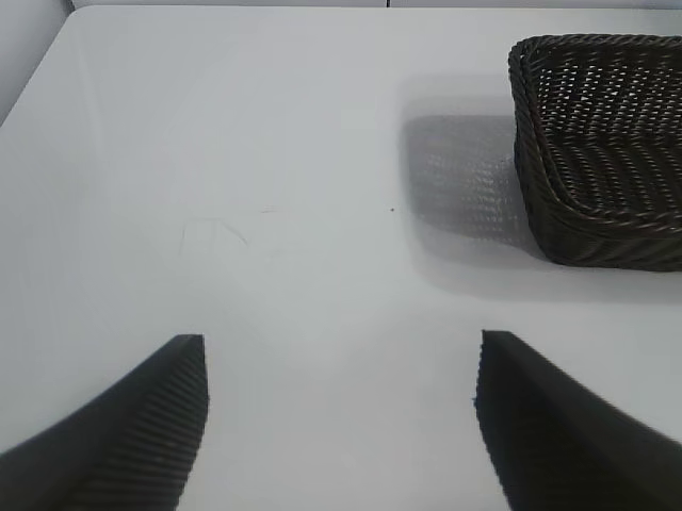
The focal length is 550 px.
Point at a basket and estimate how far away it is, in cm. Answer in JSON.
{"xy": [598, 98], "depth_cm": 49.0}
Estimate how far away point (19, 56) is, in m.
0.594
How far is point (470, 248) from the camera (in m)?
0.441
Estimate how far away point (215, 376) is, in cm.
36.6
